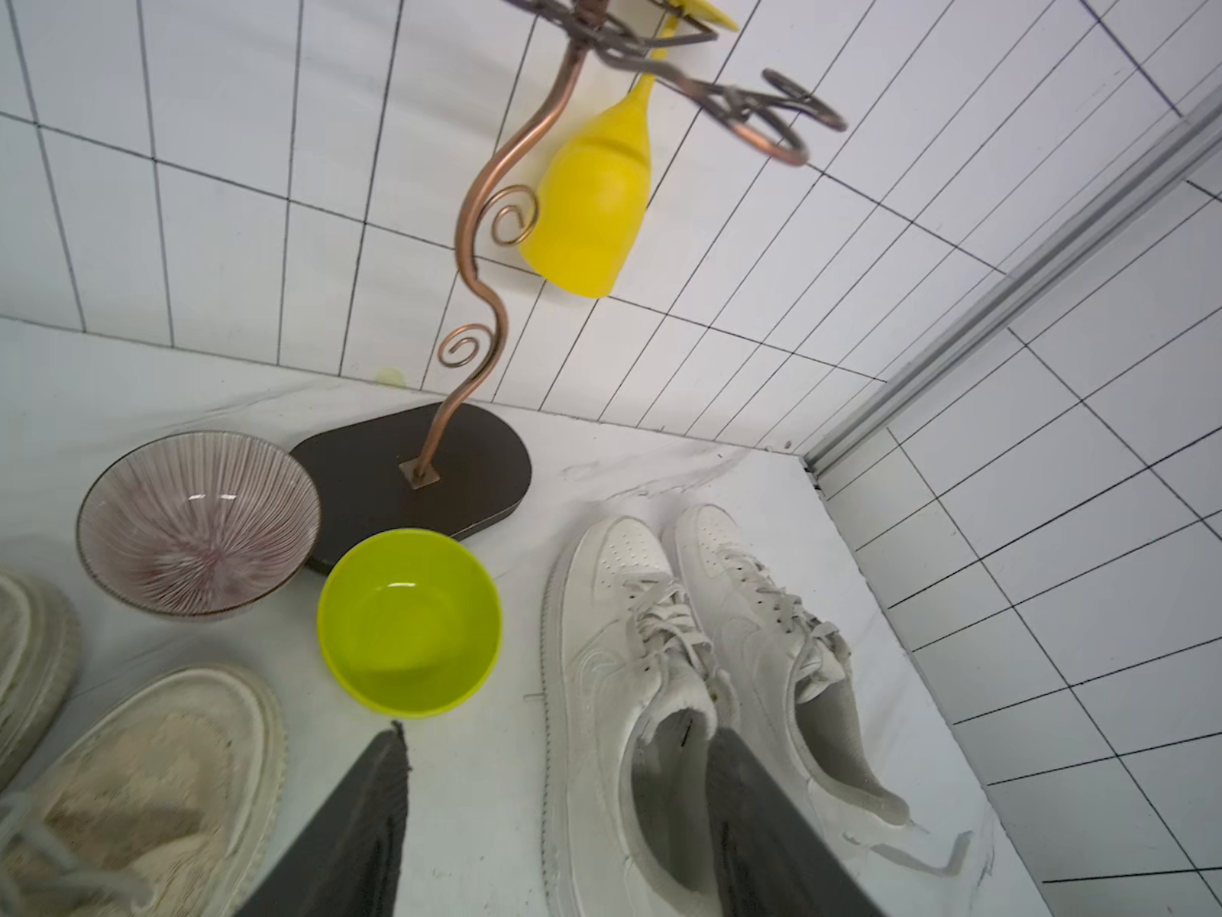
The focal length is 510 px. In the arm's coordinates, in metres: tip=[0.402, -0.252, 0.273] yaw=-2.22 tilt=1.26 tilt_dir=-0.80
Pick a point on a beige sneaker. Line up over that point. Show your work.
Beige sneaker: pixel (141, 826)
Spot straight below the gripper: (326, 895)
Gap right in the picture ≈ -0.086 m
Gap up in the picture ≈ 0.014 m
Picture right, in the arm's axes = (cos(yaw), sin(yaw)) = (cos(-2.22), sin(-2.22)) = (-0.605, -0.797)
Picture up, in the arm's axes = (-sin(yaw), cos(yaw)) = (0.797, -0.605)
Move = gap right · picture right + gap up · picture up = -0.086 · (-0.605, -0.797) + 0.014 · (0.797, -0.605) = (0.063, 0.060) m
Target = tip + move = (0.402, -0.252) + (0.063, 0.060) = (0.465, -0.192) m
Length of the move = √(0.063² + 0.060²) = 0.087 m
Lined up before moving (within 0.02 m)? 0.087 ≥ 0.02, so no
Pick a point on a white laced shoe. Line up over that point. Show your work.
White laced shoe: pixel (783, 654)
Spot straight below the gripper: (326, 895)
Gap right in the picture ≈ 0.252 m
Gap up in the picture ≈ 0.123 m
Picture right, in the arm's axes = (cos(yaw), sin(yaw)) = (cos(-2.22), sin(-2.22)) = (-0.605, -0.797)
Picture up, in the arm's axes = (-sin(yaw), cos(yaw)) = (0.797, -0.605)
Move = gap right · picture right + gap up · picture up = 0.252 · (-0.605, -0.797) + 0.123 · (0.797, -0.605) = (-0.054, -0.275) m
Target = tip + move = (0.402, -0.252) + (-0.054, -0.275) = (0.348, -0.527) m
Length of the move = √((-0.054)² + (-0.275)²) = 0.280 m
Lined up before moving (within 0.02 m)? 0.280 ≥ 0.02, so no
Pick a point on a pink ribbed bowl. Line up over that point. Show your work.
Pink ribbed bowl: pixel (197, 517)
Spot straight below the gripper: (326, 895)
Gap right in the picture ≈ -0.128 m
Gap up in the picture ≈ 0.163 m
Picture right, in the arm's axes = (cos(yaw), sin(yaw)) = (cos(-2.22), sin(-2.22)) = (-0.605, -0.797)
Picture up, in the arm's axes = (-sin(yaw), cos(yaw)) = (0.797, -0.605)
Move = gap right · picture right + gap up · picture up = -0.128 · (-0.605, -0.797) + 0.163 · (0.797, -0.605) = (0.207, 0.003) m
Target = tip + move = (0.402, -0.252) + (0.207, 0.003) = (0.609, -0.249) m
Length of the move = √(0.207² + 0.003²) = 0.207 m
Lined up before moving (within 0.02 m)? 0.207 ≥ 0.02, so no
